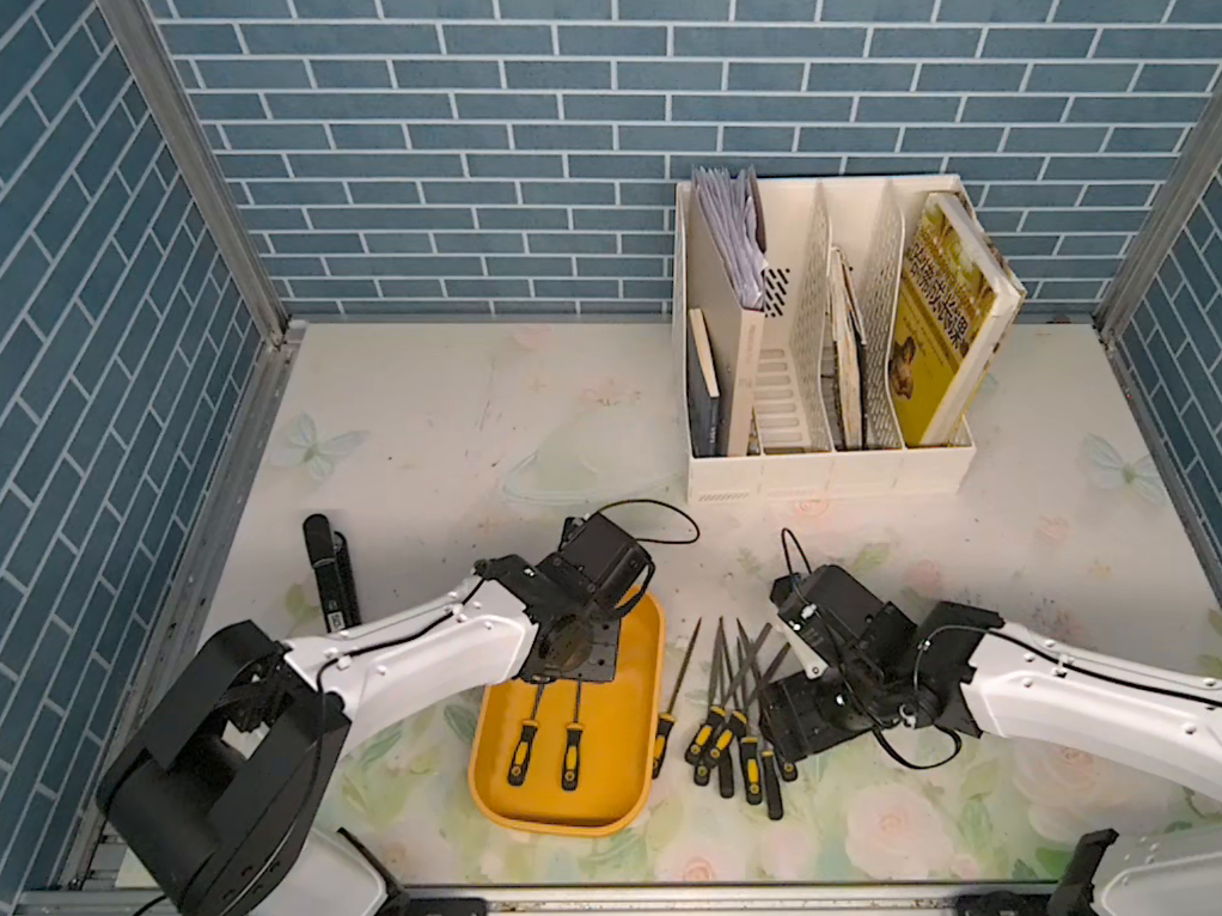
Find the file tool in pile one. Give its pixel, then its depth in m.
(716, 720), 0.867 m
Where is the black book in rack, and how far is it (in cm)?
(708, 414), 93.3 cm
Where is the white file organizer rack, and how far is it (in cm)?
(828, 325), 93.2 cm
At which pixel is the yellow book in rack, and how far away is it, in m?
(960, 300), 0.938 m
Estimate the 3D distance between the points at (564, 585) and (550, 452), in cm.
40.3
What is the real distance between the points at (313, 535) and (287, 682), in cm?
50.7
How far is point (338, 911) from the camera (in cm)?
60.5
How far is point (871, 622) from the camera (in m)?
0.666
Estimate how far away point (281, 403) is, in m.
1.145
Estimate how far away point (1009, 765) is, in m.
0.854
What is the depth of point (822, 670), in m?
0.768
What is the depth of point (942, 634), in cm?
62.0
